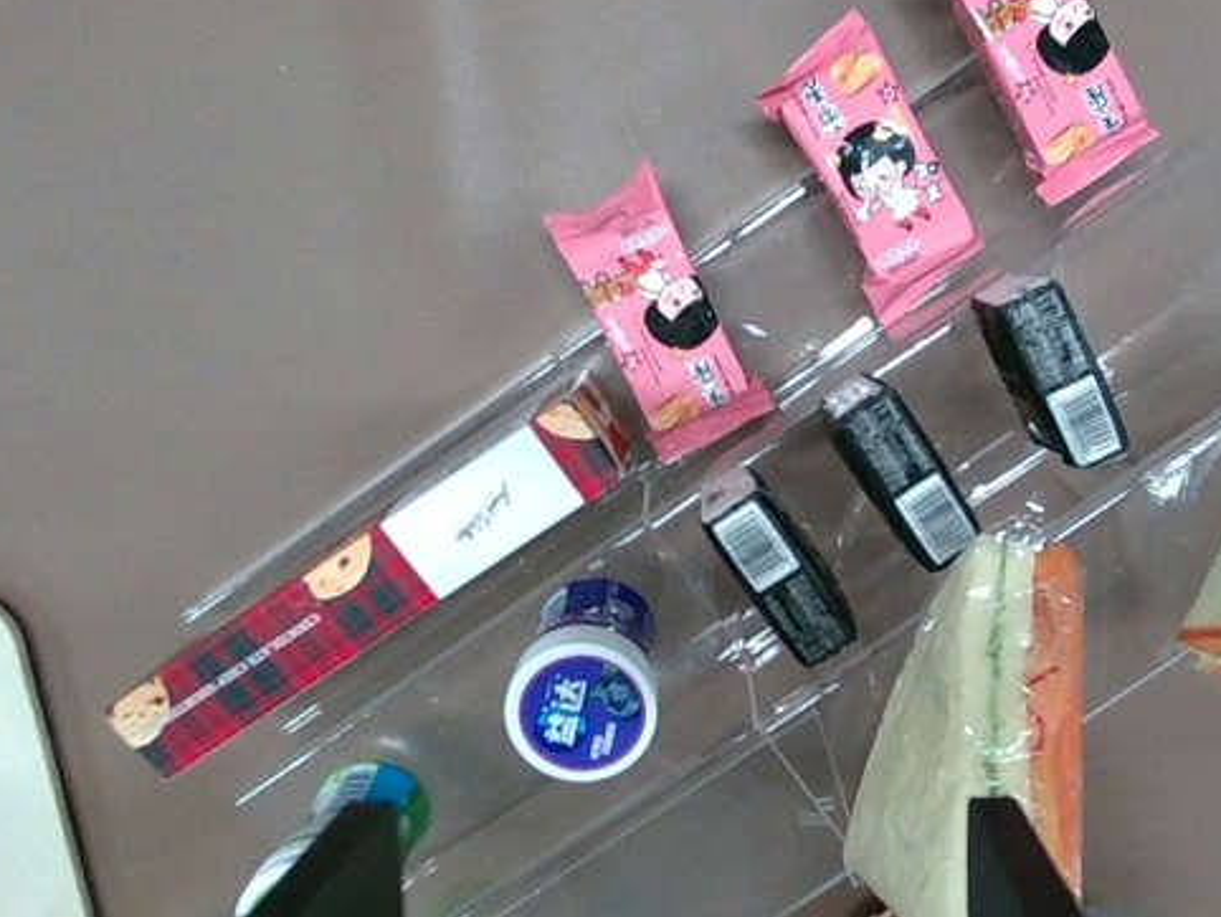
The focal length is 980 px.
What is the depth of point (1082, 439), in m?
0.371
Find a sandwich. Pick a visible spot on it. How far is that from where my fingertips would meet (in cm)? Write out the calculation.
Where the fingertips would meet: at (692, 808), depth: about 15.5 cm
Sandwich: at (984, 725), depth: about 32.2 cm
Forward = object depth - fingertip depth = 32.2 - 15.5 = 16.7 cm
Right of the fingertips: about 8.6 cm
Down from the fingertips: about 3.0 cm
Straight-line distance = sqrt(forward^2 + right^2 + down^2) = sqrt(16.7^2 + 8.6^2 + 3.0^2) = 19.0 cm
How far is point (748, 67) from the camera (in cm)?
47.3
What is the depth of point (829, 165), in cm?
42.1
